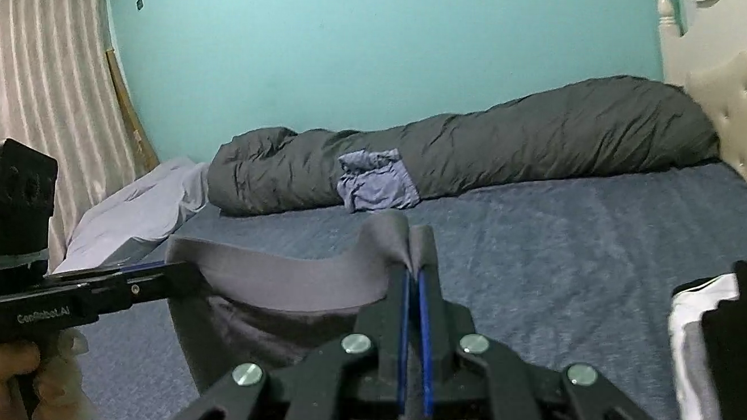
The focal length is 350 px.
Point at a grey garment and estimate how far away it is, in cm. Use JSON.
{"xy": [372, 182], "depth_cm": 99.5}
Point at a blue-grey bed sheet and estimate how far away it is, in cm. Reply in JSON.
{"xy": [571, 269], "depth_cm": 60.5}
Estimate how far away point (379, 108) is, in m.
1.33
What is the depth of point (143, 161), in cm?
172.2
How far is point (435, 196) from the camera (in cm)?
98.7
